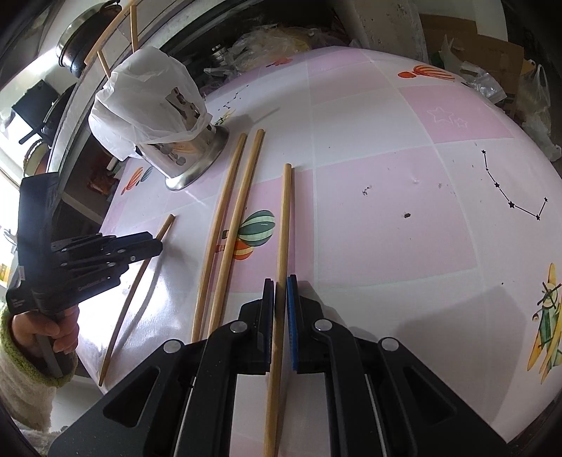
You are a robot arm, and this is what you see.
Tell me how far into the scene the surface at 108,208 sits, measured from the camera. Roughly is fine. 36 inches
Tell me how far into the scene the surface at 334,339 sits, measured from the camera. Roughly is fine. 3 inches
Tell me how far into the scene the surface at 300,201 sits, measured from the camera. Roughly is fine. 6 inches
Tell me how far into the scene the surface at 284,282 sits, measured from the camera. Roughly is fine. 5 inches
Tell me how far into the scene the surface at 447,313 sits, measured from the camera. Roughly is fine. 3 inches
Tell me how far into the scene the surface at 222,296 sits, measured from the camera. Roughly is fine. 6 inches
